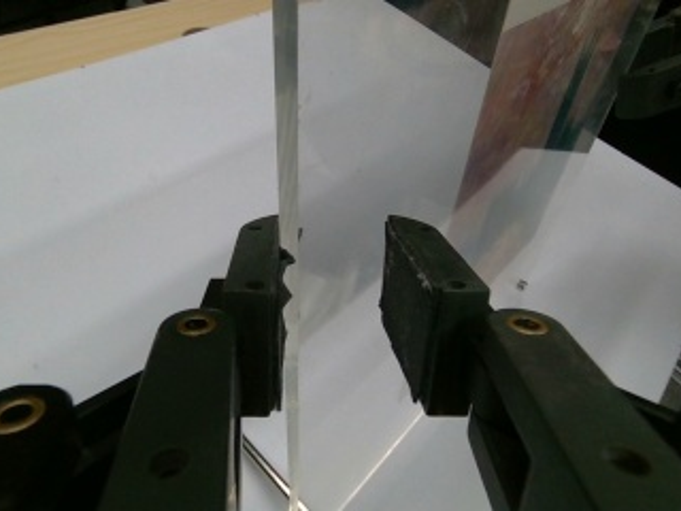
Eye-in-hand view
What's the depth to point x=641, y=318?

38.4cm

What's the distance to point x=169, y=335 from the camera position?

7.1cm

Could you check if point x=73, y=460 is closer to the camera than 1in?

no

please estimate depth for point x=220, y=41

45.9cm

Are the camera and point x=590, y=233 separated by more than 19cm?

yes

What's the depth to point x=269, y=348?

8.3cm

